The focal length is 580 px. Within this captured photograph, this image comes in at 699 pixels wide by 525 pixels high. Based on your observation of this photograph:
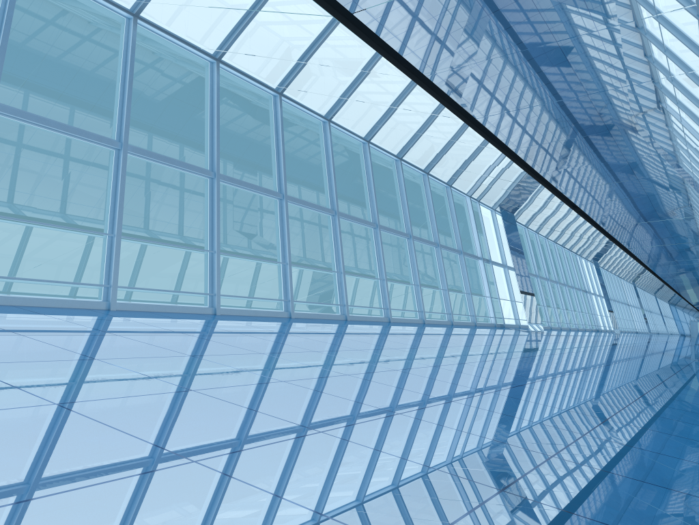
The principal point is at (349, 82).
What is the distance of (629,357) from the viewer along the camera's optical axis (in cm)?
1410

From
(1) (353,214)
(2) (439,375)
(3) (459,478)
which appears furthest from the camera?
(1) (353,214)

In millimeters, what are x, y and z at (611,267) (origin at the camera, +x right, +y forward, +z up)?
(18331, 40469, -12969)

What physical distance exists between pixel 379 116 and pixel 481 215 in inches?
485

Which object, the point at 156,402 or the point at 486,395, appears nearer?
the point at 156,402

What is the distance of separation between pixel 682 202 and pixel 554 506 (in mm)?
15577

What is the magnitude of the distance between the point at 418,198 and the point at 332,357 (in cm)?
3465

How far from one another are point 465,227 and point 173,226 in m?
25.5

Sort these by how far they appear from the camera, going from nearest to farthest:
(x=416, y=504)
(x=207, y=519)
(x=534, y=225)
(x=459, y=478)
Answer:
1. (x=207, y=519)
2. (x=416, y=504)
3. (x=459, y=478)
4. (x=534, y=225)

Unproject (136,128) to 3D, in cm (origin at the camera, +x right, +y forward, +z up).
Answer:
(-2038, 5539, -441)

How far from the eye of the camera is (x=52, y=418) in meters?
2.72

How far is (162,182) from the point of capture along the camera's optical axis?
52.4 meters

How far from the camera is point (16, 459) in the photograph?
2169mm

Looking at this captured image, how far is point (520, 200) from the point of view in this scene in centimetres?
1825

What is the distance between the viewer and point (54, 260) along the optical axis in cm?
5262

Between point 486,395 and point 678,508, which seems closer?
point 678,508

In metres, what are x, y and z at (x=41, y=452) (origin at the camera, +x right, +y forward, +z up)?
(-1.22, 2.28, -1.46)

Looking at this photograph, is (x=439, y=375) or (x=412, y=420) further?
(x=439, y=375)

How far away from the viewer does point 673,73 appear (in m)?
8.05

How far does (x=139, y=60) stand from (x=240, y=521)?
59605 millimetres

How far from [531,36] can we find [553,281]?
87.5 ft

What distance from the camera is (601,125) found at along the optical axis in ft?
32.5

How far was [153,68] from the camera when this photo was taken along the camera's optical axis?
2251 inches
